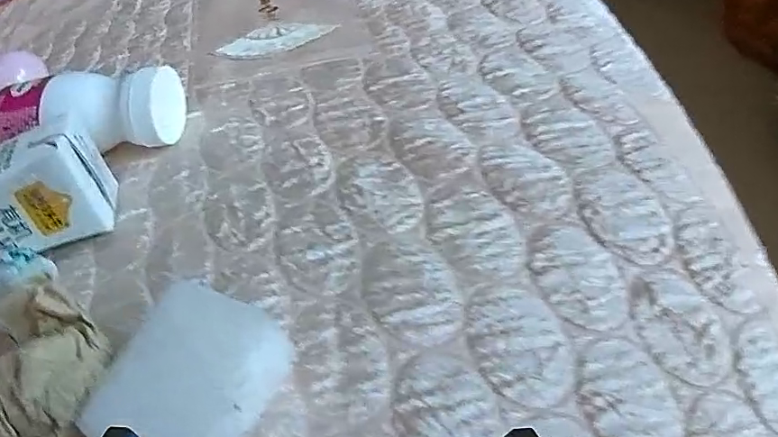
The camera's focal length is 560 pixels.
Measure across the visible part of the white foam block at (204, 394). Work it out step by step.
Real size ≈ 4.5 cm
Edges: (127, 340), (252, 428)
Size in the image = √((252 − 127)² + (428 − 340)²) = 153 px
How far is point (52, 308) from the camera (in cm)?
16.3
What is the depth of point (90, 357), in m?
0.162
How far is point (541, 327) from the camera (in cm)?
16.3
